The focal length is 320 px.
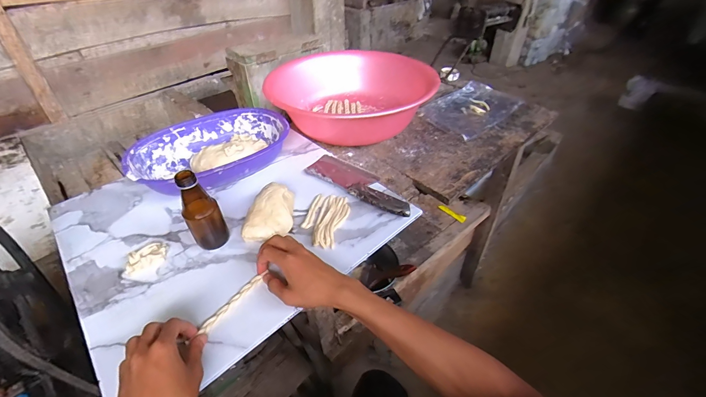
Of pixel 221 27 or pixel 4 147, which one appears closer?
pixel 4 147

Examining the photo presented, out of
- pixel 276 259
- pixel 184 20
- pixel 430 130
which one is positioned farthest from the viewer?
pixel 184 20

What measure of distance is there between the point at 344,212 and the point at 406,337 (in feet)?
0.80

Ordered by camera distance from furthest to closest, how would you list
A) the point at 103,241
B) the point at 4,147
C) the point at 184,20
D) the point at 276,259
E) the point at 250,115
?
the point at 184,20, the point at 4,147, the point at 250,115, the point at 103,241, the point at 276,259

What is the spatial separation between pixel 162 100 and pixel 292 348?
135.7 cm

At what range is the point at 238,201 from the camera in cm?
59.9

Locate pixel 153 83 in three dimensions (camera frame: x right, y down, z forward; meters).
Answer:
(-0.979, -0.565, 1.558)

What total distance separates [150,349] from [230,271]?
0.16 meters

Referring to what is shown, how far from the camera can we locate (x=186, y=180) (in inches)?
17.23

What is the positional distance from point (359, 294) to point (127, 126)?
61.88 inches

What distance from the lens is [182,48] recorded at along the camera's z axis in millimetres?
1612

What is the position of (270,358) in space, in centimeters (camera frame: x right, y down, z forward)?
(-22.9, 44.4, 87.9)

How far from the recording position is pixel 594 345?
1.58 m

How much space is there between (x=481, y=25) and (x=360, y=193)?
1.591ft

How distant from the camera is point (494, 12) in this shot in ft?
2.43

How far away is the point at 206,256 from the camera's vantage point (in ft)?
1.65

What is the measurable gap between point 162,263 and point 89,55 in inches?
54.32

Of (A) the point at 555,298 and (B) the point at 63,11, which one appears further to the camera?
(A) the point at 555,298

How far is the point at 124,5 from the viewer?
137.1 centimetres

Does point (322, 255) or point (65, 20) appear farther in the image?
point (65, 20)

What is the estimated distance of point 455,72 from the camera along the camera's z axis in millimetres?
1027

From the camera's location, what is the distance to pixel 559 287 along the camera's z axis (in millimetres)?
1587

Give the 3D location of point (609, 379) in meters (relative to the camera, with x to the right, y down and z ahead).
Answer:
(1.265, 0.894, 1.565)
